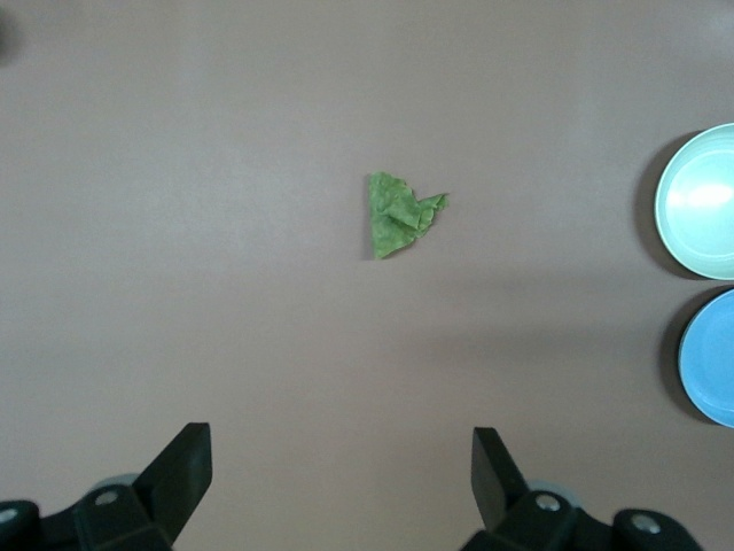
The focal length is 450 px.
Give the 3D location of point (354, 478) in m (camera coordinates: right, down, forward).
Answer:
(-0.022, 0.278, 0.624)

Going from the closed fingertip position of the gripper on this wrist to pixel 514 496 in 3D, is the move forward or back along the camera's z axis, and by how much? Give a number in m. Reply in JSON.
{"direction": "back", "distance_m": 0.052}

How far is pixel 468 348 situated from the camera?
0.608 metres

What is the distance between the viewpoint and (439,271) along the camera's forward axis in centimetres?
60.1

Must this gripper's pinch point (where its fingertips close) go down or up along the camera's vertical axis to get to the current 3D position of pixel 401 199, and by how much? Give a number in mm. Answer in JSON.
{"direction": "up", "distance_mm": 169}

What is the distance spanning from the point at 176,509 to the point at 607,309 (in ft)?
1.996

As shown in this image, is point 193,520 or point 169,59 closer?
point 169,59

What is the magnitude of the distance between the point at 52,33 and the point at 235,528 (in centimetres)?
72.1

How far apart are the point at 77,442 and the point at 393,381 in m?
0.460

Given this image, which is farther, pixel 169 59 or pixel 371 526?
pixel 371 526

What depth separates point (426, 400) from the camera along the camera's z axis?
61.4 centimetres

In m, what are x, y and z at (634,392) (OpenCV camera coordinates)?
(0.365, 0.154, 0.609)

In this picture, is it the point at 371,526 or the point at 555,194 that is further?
the point at 371,526

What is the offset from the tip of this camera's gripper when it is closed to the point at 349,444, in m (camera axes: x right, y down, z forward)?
(-0.020, 0.168, 0.457)

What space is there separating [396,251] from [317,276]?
0.112 m

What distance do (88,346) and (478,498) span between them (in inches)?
25.24

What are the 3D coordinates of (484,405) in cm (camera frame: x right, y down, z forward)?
(15.8, 17.3, 61.4)

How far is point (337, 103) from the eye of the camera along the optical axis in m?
0.587

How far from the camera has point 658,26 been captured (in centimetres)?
57.2

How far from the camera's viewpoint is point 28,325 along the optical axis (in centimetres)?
61.6

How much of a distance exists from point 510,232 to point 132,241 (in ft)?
1.687

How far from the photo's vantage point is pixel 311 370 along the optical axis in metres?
0.614

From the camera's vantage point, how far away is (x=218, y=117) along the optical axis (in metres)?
0.590

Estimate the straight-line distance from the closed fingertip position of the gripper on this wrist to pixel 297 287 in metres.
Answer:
0.453

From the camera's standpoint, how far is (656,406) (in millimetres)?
610
